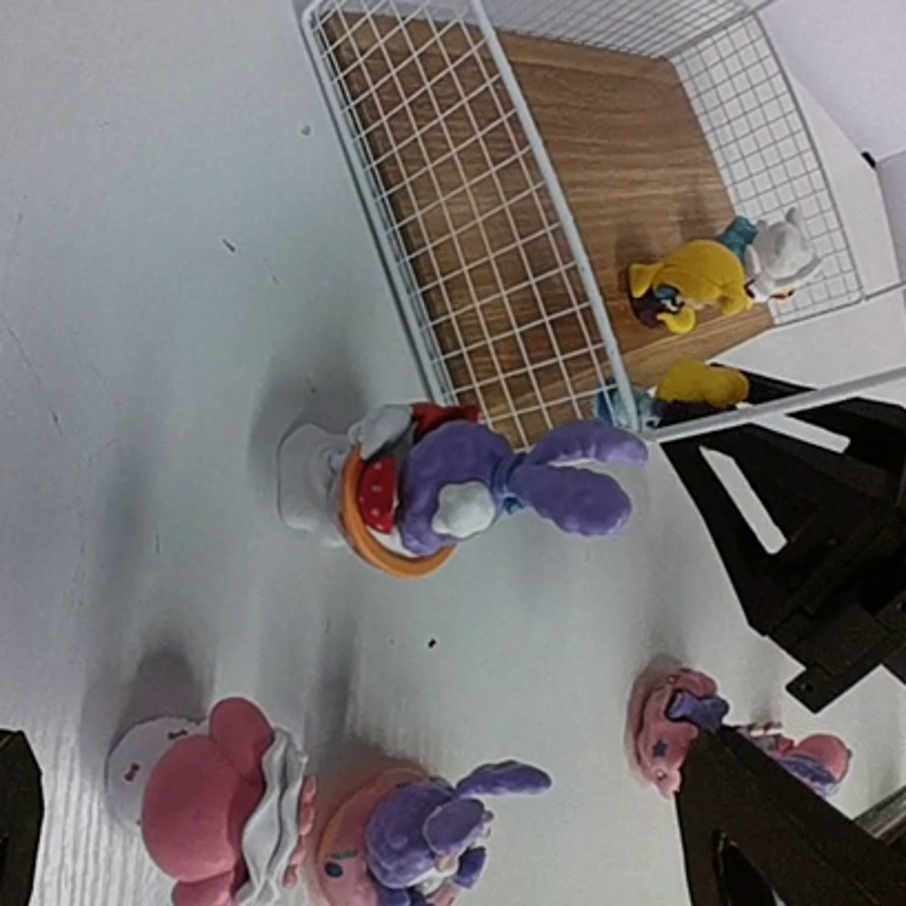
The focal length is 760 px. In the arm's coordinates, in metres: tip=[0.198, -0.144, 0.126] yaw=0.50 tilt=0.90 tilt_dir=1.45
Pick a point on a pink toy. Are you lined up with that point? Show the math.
Pink toy: pixel (229, 791)
Spot straight below the gripper: (92, 673)
Error right in the picture ≈ 0.018 m
Error up in the picture ≈ -0.023 m
Picture right, in the arm's axes = (cos(yaw), sin(yaw)) = (cos(0.50), sin(0.50)) = (0.878, 0.479)
Picture up, in the arm's axes = (-sin(yaw), cos(yaw)) = (-0.479, 0.878)
Move = error right · picture right + error up · picture up = 0.018 · (0.878, 0.479) + (-0.023) · (-0.479, 0.878) = (0.027, -0.012) m
New position = tip + move = (0.198, -0.144) + (0.027, -0.012) = (0.225, -0.156) m
Distance to move = √(0.027² + (-0.012)²) = 0.030 m
Lined up (within 0.02 m)? 0.030 ≥ 0.02, so no
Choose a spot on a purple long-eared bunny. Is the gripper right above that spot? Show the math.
Purple long-eared bunny: pixel (465, 476)
Spot straight below the gripper: (92, 673)
Error right in the picture ≈ 0.071 m
Error up in the picture ≈ 0.055 m
Picture right, in the arm's axes = (cos(yaw), sin(yaw)) = (cos(0.50), sin(0.50)) = (0.878, 0.479)
Picture up, in the arm's axes = (-sin(yaw), cos(yaw)) = (-0.479, 0.878)
Move = error right · picture right + error up · picture up = 0.071 · (0.878, 0.479) + 0.055 · (-0.479, 0.878) = (0.036, 0.082) m
New position = tip + move = (0.198, -0.144) + (0.036, 0.082) = (0.234, -0.062) m
Distance to move = √(0.036² + 0.082²) = 0.090 m
Lined up (within 0.02 m)? 0.090 ≥ 0.02, so no
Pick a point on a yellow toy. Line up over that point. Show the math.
Yellow toy: pixel (702, 276)
Spot straight below the gripper: (92, 673)
Error right in the picture ≈ 0.233 m
Error up in the picture ≈ 0.157 m
Picture right, in the arm's axes = (cos(yaw), sin(yaw)) = (cos(0.50), sin(0.50)) = (0.878, 0.479)
Picture up, in the arm's axes = (-sin(yaw), cos(yaw)) = (-0.479, 0.878)
Move = error right · picture right + error up · picture up = 0.233 · (0.878, 0.479) + 0.157 · (-0.479, 0.878) = (0.129, 0.249) m
New position = tip + move = (0.198, -0.144) + (0.129, 0.249) = (0.327, 0.105) m
Distance to move = √(0.129² + 0.249²) = 0.280 m
Already lined up (within 0.02 m)? 0.280 ≥ 0.02, so no
